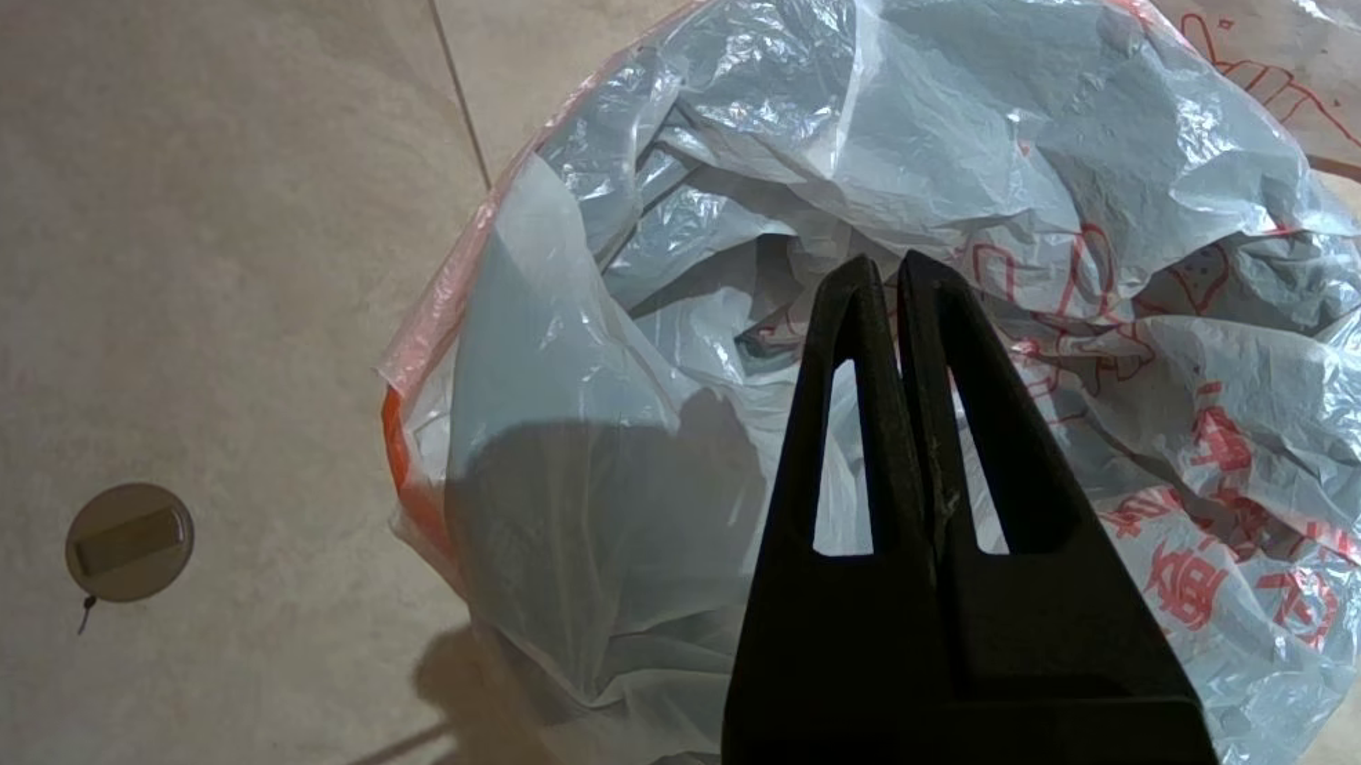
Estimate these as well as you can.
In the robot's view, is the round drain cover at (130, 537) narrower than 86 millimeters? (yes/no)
yes
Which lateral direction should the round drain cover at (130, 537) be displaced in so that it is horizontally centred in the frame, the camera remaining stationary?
right
